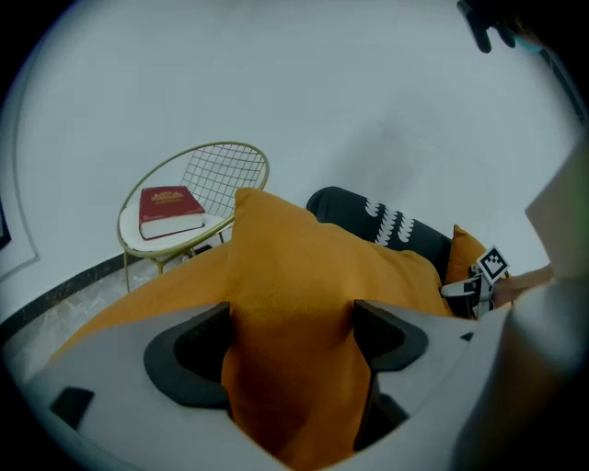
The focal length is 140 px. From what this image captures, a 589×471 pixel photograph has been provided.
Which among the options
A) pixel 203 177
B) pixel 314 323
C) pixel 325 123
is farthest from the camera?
pixel 203 177

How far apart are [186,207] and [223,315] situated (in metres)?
0.355

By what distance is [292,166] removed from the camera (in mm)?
488

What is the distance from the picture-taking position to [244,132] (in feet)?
1.596

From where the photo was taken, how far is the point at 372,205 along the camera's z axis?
408 mm

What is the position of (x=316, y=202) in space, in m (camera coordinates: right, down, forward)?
(0.066, -0.094, 0.434)

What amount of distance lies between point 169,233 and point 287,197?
39.8cm

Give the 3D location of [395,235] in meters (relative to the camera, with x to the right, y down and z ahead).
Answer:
(0.314, 0.012, 0.382)

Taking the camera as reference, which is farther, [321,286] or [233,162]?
[233,162]

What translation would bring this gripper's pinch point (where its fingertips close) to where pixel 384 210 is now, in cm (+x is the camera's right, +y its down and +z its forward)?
(27.6, -12.4, 28.8)

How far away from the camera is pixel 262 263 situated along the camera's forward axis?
109 mm

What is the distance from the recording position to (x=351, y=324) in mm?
102

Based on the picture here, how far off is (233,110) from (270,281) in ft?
2.386

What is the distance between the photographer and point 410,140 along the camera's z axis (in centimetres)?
33.8

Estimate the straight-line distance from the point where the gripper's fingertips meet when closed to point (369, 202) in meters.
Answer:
0.408

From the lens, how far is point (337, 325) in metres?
0.099

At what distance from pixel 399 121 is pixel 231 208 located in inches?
26.64

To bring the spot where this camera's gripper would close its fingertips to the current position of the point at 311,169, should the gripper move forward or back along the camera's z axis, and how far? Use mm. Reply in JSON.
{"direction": "forward", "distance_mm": 365}

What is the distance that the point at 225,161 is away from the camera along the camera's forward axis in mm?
484

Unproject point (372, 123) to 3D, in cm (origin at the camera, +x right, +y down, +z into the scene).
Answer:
(26.2, -37.1, 36.5)

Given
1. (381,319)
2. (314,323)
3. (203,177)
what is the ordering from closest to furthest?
(381,319), (314,323), (203,177)

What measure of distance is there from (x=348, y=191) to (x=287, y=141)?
29.4 cm

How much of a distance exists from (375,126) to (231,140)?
0.566 m

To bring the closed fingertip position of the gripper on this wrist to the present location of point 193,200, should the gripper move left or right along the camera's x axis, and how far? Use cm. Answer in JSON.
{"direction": "left", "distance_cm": 31.1}

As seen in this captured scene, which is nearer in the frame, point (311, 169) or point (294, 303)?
point (294, 303)

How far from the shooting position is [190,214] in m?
0.301
